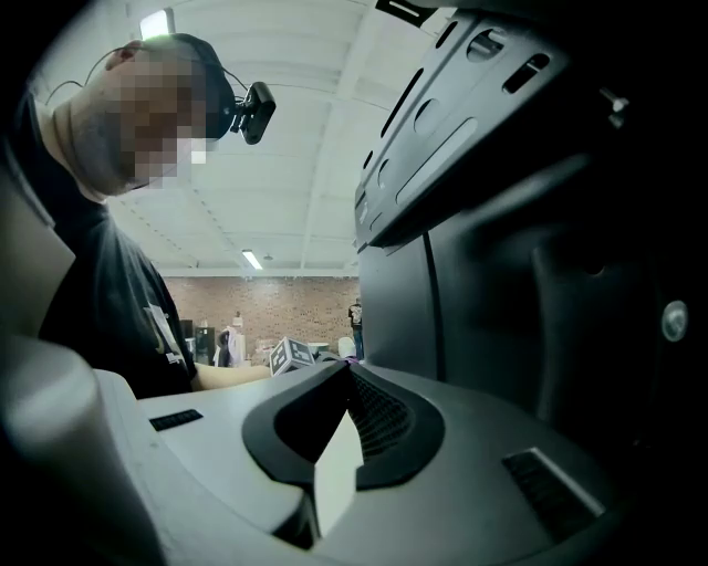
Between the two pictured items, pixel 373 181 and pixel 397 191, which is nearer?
pixel 397 191

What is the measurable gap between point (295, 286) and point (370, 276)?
4.301 m

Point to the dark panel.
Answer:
[532,265]

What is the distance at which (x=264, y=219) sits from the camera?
2451mm

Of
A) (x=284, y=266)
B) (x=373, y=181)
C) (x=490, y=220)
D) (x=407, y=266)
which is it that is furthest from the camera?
(x=284, y=266)

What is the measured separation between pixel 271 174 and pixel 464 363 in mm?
2223

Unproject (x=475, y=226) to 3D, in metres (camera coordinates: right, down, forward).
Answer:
(0.124, -0.053, 0.136)

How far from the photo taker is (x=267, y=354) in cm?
346.4

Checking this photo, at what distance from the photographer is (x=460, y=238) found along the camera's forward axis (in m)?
0.154

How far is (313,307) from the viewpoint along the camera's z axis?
14.613ft

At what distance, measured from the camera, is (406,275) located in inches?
9.72

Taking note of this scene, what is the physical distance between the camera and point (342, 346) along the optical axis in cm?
417.7

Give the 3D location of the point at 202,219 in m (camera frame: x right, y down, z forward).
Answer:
(-2.141, -0.889, 1.881)

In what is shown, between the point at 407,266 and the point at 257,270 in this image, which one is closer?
the point at 407,266

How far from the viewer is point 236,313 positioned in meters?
3.586

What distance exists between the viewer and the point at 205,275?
3.454 metres

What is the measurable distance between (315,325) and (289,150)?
3.941 metres

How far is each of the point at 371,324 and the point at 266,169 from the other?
6.665 ft
